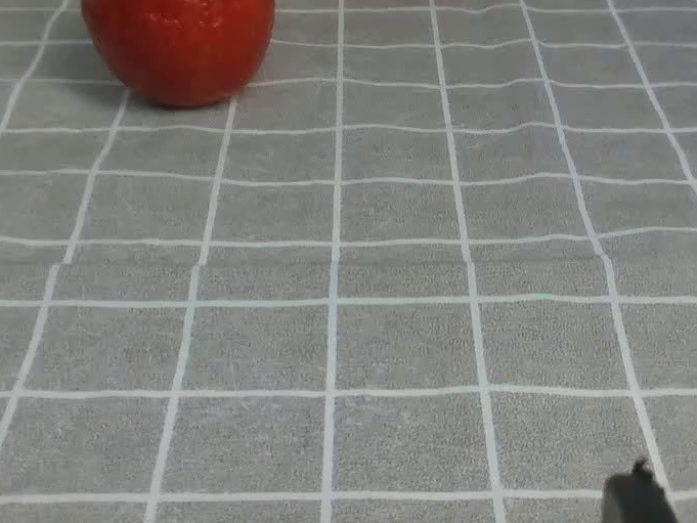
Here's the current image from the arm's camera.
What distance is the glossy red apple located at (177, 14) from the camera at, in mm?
395 mm

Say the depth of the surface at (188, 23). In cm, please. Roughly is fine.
40 cm

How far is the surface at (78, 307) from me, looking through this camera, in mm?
330 mm

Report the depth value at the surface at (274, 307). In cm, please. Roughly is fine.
33 cm

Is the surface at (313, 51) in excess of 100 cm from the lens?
No

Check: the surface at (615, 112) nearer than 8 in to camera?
No

